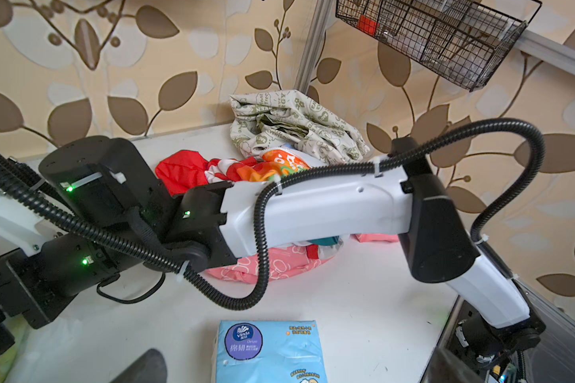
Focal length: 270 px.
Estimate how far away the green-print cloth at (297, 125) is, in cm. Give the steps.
Actual size ≈ 33.0 cm
Endpoints: (234, 120), (358, 131)
Size in pixels = √((358 − 234)² + (131 − 120)²) = 124 px
Depth = focal length × actual size / size in pixels = 270 × 33.0 / 124 = 71.9 cm
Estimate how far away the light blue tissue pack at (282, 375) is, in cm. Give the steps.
Actual size ≈ 13.2 cm
Endpoints: (212, 375), (325, 375)
Size in pixels = 325 − 212 = 113 px
Depth = focal length × actual size / size in pixels = 270 × 13.2 / 113 = 31.5 cm
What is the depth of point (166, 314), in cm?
37.6
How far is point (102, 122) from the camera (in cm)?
55.2
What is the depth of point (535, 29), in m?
0.521
